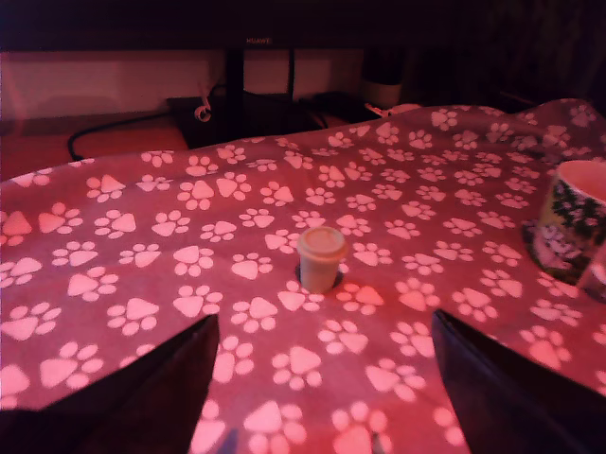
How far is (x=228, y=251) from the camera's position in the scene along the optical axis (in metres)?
0.34

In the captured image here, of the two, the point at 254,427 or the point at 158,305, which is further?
the point at 158,305

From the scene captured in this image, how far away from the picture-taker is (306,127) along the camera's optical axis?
56.7 cm

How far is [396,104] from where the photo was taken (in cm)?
66.9

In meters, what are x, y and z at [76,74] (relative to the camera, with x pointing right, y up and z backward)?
(-0.289, 0.198, -0.541)

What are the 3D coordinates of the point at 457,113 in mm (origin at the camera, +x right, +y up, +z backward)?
(196, 151, -554)

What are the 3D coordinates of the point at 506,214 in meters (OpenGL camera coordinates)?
(0.202, 0.017, -0.433)

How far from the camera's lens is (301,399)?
0.24m

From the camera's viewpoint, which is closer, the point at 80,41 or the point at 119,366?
the point at 119,366

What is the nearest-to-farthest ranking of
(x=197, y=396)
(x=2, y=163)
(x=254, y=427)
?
(x=197, y=396) → (x=254, y=427) → (x=2, y=163)

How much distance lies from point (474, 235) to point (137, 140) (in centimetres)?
39.9

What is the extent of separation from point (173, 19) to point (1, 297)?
31.4 cm

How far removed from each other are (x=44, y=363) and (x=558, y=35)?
28.47 inches

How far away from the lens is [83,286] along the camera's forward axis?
0.989 ft

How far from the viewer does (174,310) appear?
289 mm

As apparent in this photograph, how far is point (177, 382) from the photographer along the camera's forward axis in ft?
0.33

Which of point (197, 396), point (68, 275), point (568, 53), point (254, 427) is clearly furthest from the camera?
point (568, 53)

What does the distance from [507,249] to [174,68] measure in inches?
18.68

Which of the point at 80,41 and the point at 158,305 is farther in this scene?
the point at 80,41

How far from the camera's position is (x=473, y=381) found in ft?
0.32

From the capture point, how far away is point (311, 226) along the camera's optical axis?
0.39 m

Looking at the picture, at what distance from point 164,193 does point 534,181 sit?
1.345 ft

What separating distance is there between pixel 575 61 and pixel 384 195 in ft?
1.39
